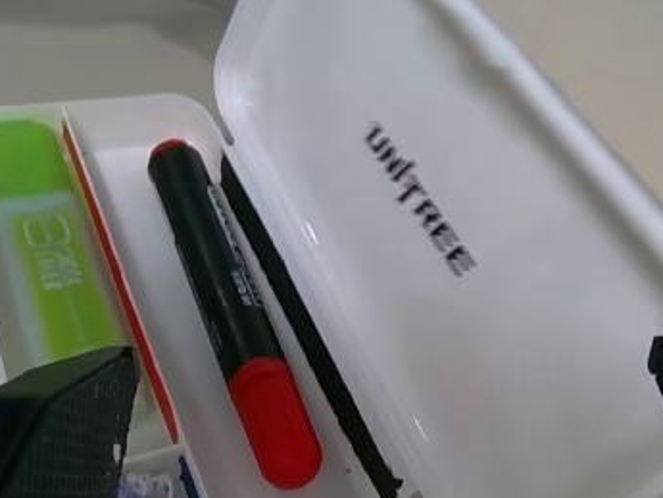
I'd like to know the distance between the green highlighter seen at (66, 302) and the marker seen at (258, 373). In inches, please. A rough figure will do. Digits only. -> 2
